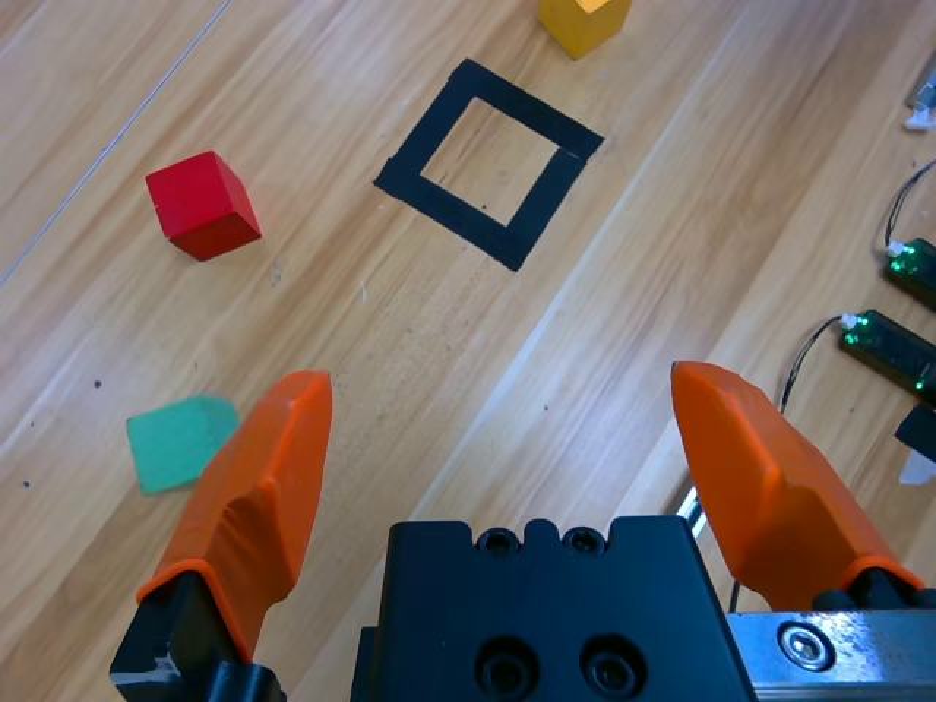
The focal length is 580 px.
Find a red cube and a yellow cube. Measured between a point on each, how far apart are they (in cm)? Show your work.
Red cube: at (206, 215), depth: about 30.4 cm
Yellow cube: at (579, 25), depth: about 33.3 cm
Gap across the image: about 23.6 cm
Depth gap = 33.3 - 30.4 = 2.9 cm
Total distance = sqrt(gap across the image^2 + depth gap^2) = sqrt(23.6^2 + 2.9^2) = 23.8 cm
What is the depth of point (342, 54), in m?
0.36
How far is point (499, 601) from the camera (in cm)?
6.8
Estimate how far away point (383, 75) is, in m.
0.36
